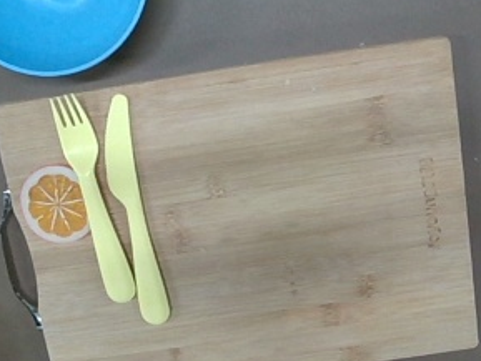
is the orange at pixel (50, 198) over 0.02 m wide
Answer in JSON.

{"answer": true}

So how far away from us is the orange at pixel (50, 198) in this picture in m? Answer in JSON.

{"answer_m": 0.468}

